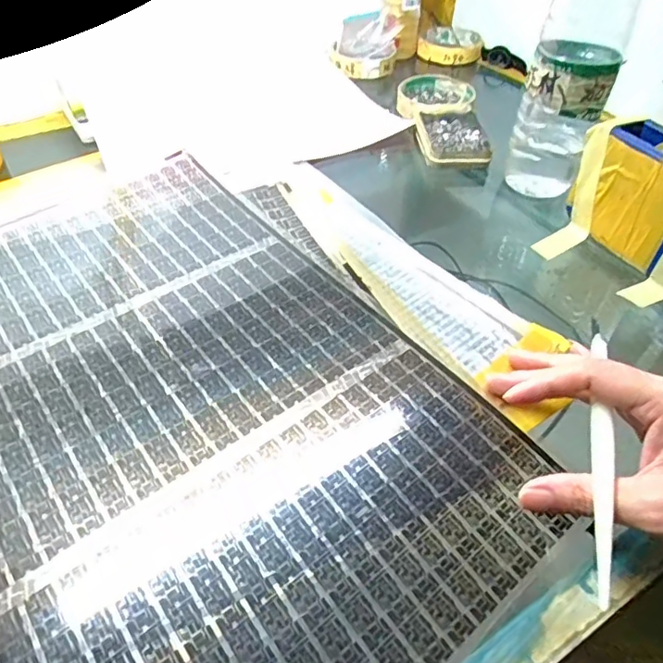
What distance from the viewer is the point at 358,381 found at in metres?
0.323

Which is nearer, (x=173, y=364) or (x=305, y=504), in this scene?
(x=305, y=504)

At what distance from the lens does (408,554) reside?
25.5cm

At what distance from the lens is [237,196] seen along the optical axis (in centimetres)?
46.1

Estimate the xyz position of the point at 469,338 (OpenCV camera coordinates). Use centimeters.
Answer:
(8.9, 0.4, 35.2)

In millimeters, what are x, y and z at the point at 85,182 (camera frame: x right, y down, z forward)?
(-212, -128, 470)

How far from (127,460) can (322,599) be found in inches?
4.80

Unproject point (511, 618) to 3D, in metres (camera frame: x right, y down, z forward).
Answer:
(0.080, 0.128, 0.243)

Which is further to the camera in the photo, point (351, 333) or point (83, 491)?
point (351, 333)

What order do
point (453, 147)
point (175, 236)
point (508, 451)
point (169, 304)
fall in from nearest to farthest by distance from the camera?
point (508, 451) < point (169, 304) < point (175, 236) < point (453, 147)

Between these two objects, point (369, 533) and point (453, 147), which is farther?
point (453, 147)

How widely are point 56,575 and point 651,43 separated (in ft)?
2.258

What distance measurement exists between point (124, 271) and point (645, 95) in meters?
0.586

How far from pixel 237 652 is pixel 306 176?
0.382 m

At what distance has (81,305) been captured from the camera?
1.201 feet

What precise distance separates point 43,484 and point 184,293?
6.02 inches

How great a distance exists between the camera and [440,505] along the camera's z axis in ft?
0.892

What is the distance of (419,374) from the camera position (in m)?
0.329

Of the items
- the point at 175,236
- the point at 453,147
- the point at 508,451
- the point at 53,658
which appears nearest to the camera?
the point at 53,658

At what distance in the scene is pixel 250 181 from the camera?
47.8 cm

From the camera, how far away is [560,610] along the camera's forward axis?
24.8 centimetres

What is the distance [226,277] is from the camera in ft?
1.277

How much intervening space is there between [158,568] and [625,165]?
15.86 inches
